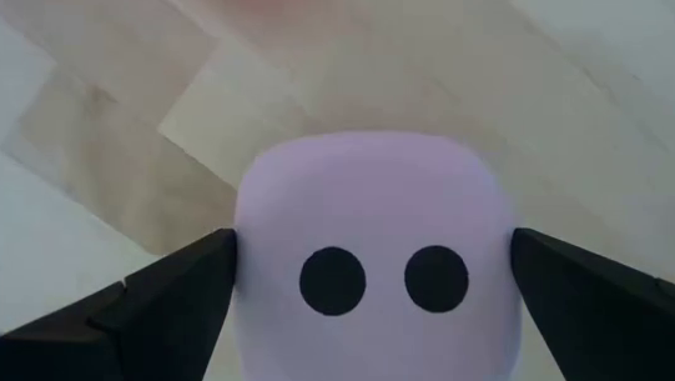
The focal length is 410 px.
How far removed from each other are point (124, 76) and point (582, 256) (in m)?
0.180

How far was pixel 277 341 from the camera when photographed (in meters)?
0.110

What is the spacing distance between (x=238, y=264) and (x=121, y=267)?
0.108m

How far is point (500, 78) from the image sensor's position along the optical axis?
0.184m

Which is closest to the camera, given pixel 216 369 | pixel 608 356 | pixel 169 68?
pixel 608 356

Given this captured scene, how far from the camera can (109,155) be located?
0.585 feet

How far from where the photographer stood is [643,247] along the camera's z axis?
203mm

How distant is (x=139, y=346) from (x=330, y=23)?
150 millimetres

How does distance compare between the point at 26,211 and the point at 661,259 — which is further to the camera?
the point at 661,259

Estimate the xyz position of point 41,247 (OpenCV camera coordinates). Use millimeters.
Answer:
(-133, 26, 183)

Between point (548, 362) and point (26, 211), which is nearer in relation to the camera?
point (26, 211)

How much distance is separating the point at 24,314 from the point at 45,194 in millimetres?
58

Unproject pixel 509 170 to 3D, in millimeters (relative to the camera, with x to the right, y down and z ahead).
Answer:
(82, -10, 192)

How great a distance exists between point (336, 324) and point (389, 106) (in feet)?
0.348

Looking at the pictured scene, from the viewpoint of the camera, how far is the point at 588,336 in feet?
0.259

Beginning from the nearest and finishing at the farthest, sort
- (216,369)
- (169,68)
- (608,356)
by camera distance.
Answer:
(608,356) → (169,68) → (216,369)

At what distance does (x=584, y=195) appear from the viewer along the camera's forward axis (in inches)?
7.73

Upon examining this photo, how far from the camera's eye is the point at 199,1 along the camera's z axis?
0.170 meters

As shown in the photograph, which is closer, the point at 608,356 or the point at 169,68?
the point at 608,356

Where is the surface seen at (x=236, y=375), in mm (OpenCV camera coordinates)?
(-49, 90, 199)

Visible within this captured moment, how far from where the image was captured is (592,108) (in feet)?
0.621

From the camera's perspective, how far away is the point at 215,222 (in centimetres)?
18.6

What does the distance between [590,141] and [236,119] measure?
0.168 m
